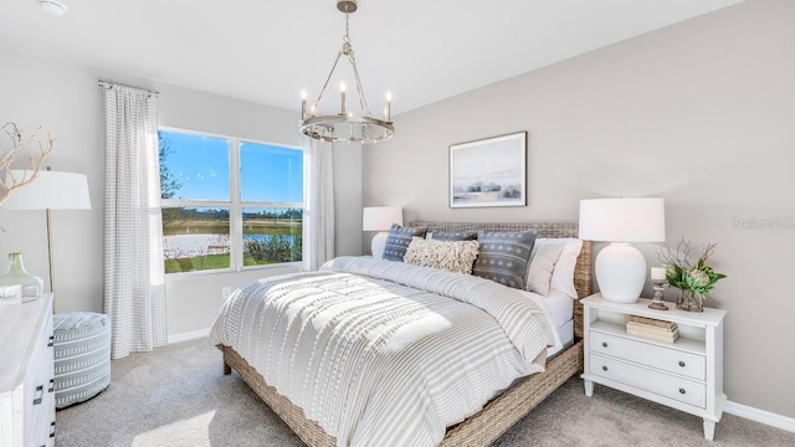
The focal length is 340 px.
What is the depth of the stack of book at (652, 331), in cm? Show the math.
Opposite edges: (626, 322), (678, 334)
True size ≈ 33.0 cm
Size in the image = √((678 − 626)² + (334 − 322)²) = 53 px
Depth = focal length × true size / size in the image = 340 × 33.0 / 53 = 211.7 cm
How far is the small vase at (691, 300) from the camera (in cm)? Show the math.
Opposite edges: (676, 304), (704, 304)
True size ≈ 17.3 cm
Size in the image = 704 − 676 = 28 px
Depth = focal length × true size / size in the image = 340 × 17.3 / 28 = 210.1 cm
